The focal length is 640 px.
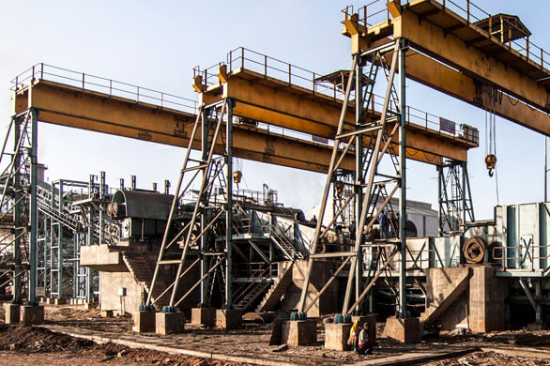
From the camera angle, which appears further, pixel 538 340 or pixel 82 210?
pixel 82 210

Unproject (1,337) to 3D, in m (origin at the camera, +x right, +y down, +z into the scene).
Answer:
(-9.05, 5.10, 21.45)

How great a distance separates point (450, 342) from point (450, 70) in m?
9.76

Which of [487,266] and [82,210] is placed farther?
[82,210]

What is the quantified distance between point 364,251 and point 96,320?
40.5 ft

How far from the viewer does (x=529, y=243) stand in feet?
76.4

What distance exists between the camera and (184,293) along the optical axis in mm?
30050

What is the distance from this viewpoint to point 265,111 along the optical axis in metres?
28.3

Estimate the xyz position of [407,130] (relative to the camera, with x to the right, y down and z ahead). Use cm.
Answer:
(685, -269, 3284)

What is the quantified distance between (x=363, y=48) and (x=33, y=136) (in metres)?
13.9

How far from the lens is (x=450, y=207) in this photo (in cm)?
3748

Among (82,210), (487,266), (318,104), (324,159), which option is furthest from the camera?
(82,210)

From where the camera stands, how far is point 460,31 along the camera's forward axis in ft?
66.6

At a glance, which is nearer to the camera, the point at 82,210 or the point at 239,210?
the point at 239,210

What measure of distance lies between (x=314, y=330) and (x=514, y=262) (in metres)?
9.92

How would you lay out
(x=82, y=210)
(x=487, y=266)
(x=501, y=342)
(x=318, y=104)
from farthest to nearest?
(x=82, y=210), (x=318, y=104), (x=487, y=266), (x=501, y=342)

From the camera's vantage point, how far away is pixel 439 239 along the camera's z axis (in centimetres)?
2594

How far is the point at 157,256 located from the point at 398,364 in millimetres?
18116

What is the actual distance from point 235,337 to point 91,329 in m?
5.99

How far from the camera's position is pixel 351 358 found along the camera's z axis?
14795 mm

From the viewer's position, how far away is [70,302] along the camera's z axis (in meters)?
44.3

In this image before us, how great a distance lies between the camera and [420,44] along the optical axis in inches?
756

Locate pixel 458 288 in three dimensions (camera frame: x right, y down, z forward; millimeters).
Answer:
(6494, 3733, 22636)
